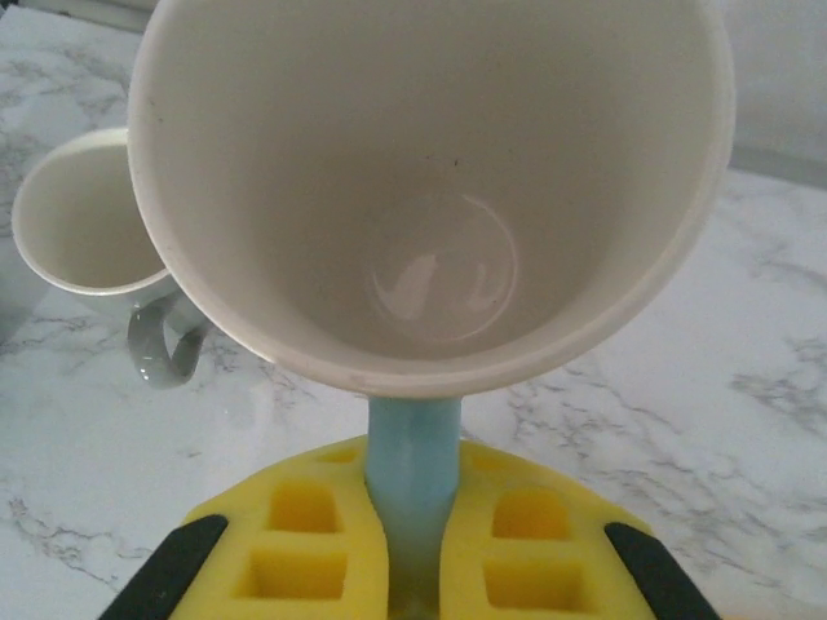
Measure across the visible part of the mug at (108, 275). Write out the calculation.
Real size ≈ 10.9 cm
Edge pixels: (55, 150), (157, 387)
Size in the image = √((157 - 55)² + (387 - 150)²) = 258 px
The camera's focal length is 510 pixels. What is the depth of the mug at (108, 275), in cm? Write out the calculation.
Depth = focal length · real size / size in the image = 510 · 10.9 / 258 = 21.5 cm
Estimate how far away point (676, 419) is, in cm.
30.5
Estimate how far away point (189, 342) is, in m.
0.262
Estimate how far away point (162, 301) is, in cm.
21.5
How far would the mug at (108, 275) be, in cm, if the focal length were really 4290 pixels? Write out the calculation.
Depth = focal length · real size / size in the image = 4290 · 10.9 / 258 = 181.2 cm
